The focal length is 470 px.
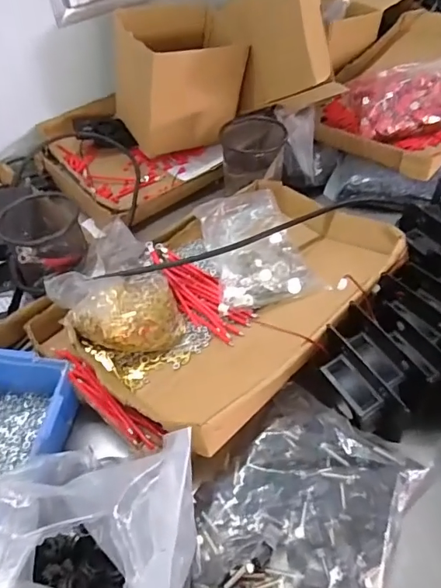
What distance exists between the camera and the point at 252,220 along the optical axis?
59.2 centimetres

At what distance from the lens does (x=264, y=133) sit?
2.019ft

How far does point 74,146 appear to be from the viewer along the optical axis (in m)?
0.74

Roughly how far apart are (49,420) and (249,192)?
353mm

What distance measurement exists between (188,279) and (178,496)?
303mm

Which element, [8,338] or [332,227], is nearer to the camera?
[8,338]

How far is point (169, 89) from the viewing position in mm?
626

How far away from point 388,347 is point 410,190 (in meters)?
0.29

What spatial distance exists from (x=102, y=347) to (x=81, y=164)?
0.35 metres

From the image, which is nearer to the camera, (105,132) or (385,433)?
(385,433)

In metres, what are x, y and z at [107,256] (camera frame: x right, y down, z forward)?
(-0.127, -0.042, 0.523)

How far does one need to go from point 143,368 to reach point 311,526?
21.5 centimetres

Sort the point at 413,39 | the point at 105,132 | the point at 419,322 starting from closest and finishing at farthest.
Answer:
the point at 419,322
the point at 105,132
the point at 413,39

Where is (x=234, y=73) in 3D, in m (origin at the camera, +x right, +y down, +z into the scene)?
(0.019, -0.312, 0.660)

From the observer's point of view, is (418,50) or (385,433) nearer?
(385,433)

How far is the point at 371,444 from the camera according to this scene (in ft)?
1.30

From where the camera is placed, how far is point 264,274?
1.746 feet

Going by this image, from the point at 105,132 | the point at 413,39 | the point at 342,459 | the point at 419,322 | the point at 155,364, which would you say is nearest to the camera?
the point at 342,459

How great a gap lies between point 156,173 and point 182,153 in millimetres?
61

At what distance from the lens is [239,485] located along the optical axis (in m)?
0.38

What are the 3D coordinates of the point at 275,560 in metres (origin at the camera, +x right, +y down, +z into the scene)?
(0.043, 0.208, 0.365)

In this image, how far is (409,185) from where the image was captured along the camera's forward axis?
0.62m

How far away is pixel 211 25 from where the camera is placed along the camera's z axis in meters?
0.68
